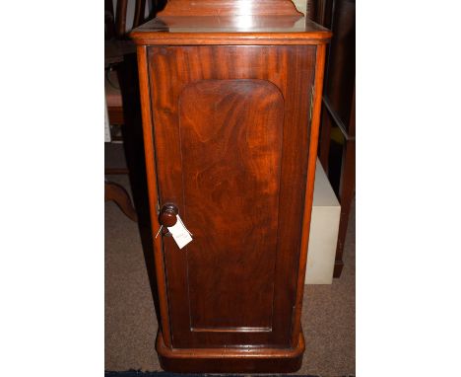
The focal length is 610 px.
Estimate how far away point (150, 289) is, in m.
1.77
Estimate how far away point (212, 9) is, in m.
1.18
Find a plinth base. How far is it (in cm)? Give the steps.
Location: (230, 359)
Edge pixels: (160, 359), (301, 359)
Apparent span = 301 - 160 = 141 px
True span ≈ 33.1 cm
Depth = focal length * true span / apparent span = 610 * 33.1 / 141 = 143.2 cm
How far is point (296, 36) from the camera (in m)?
1.06
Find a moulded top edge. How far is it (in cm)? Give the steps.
Location: (230, 30)
Edge pixels: (130, 34), (327, 30)
Apparent span = sqrt((327 - 130)^2 + (34 - 30)^2) = 197 px
True span ≈ 35.7 cm
Depth = focal length * true span / apparent span = 610 * 35.7 / 197 = 110.5 cm
